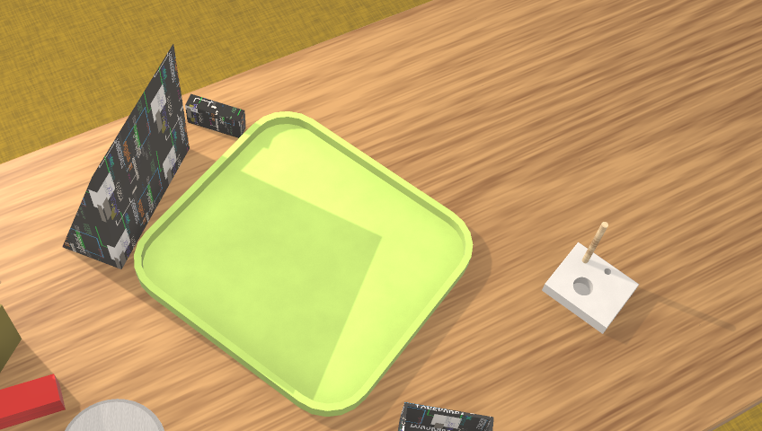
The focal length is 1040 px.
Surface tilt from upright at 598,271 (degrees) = 90
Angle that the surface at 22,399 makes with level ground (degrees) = 0
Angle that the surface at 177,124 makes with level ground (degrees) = 90
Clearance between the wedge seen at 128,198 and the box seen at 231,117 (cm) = 2.6
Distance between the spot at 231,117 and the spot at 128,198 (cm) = 14.6
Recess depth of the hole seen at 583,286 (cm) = 1.2
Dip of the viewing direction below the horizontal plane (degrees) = 60
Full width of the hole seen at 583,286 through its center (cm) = 1.9
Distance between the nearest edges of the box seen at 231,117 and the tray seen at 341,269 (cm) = 0.5
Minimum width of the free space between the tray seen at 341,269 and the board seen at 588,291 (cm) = 7.1
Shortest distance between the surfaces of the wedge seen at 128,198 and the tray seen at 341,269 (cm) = 0.6
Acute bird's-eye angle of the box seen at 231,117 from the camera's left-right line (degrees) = 17
